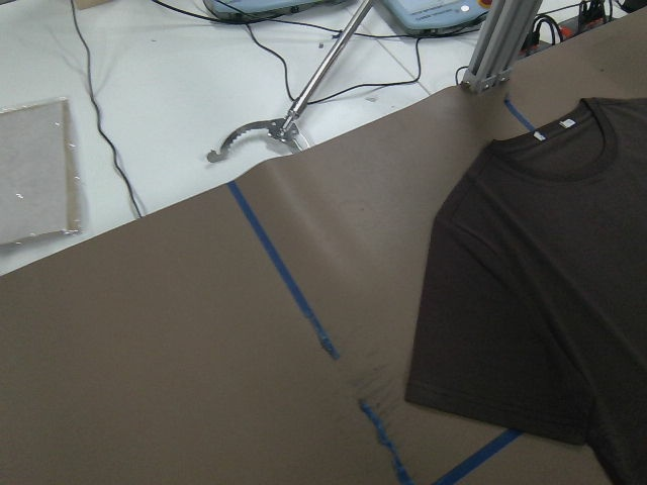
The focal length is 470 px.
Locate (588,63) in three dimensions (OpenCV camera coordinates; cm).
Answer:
(40.8, -28.1, 72.1)

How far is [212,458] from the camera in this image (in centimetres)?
41.9

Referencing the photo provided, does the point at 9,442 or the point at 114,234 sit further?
the point at 114,234

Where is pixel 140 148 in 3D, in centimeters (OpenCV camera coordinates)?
(-28.6, -15.1, 73.1)

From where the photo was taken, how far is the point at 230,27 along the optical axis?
894 mm

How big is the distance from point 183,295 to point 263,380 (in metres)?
0.126

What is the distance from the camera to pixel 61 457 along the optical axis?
413 millimetres

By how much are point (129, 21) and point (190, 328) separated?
0.695 metres

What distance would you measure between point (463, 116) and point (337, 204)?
0.234 m

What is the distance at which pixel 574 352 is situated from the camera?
482 mm

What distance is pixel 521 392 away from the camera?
461 mm

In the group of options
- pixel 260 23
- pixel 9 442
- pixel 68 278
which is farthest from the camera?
pixel 260 23

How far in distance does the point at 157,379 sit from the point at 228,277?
0.409 ft

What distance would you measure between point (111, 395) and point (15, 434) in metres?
0.086

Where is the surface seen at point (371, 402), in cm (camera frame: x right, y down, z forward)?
(4.6, 15.1, 45.1)

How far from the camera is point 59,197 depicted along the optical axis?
0.662 meters

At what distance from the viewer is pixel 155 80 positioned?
811 mm

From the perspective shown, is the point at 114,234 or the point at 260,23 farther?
the point at 260,23

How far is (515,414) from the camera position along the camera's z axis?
451mm

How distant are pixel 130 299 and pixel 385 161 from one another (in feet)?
1.130

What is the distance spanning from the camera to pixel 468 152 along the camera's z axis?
0.618 metres

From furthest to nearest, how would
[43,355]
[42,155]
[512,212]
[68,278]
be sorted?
[42,155], [512,212], [68,278], [43,355]

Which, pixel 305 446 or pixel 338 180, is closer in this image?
pixel 305 446
